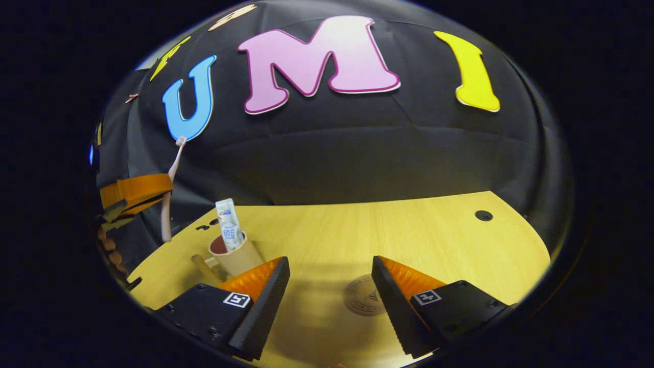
distance from camera to the spot at pixel (424, 236) in millimetres? Reply in plain English.
Somewhere near 281 millimetres.
distance from camera to the spot at pixel (351, 310) in millimetres? Reply in plain English.
Somewhere near 167 millimetres.
distance from camera to the wood-grain desk @ (409, 230) in millimetres? Reply in plain English.
Somewhere near 314 millimetres.
distance from camera to the spot at pixel (367, 119) in millimetres? Reply in plain English.
Somewhere near 322 millimetres.
distance from camera to the spot at pixel (261, 292) in millimetres? Reply in plain English.
Somewhere near 81 millimetres.
distance from camera to the spot at pixel (300, 66) in millimetres? Reply in plain English.
Somewhere near 259 millimetres.
Which is nearest the camera out of the spot at pixel (359, 307) and the spot at pixel (246, 296)? Reply in plain English.
The nearer one is the spot at pixel (246, 296).
Give me the direct distance from the wood-grain desk @ (409, 230) to the spot at pixel (367, 119). [millimetres] Reply in plain English.
Straight line: 288 millimetres.
